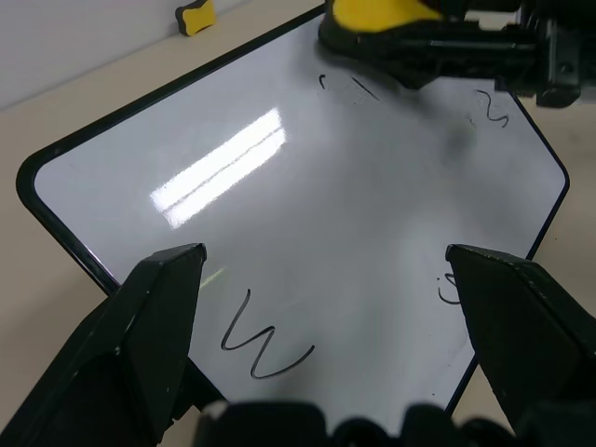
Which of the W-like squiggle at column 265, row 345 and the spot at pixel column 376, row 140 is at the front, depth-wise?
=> That's the W-like squiggle at column 265, row 345.
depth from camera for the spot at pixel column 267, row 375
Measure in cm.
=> Maybe 13.6 centimetres.
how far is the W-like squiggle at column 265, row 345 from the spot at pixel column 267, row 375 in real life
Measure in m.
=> That's roughly 0.011 metres.
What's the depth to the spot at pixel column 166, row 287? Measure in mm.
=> The spot at pixel column 166, row 287 sits about 76 millimetres away.
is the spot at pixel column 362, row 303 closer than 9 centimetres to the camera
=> nope
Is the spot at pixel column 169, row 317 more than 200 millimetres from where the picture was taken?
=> nope
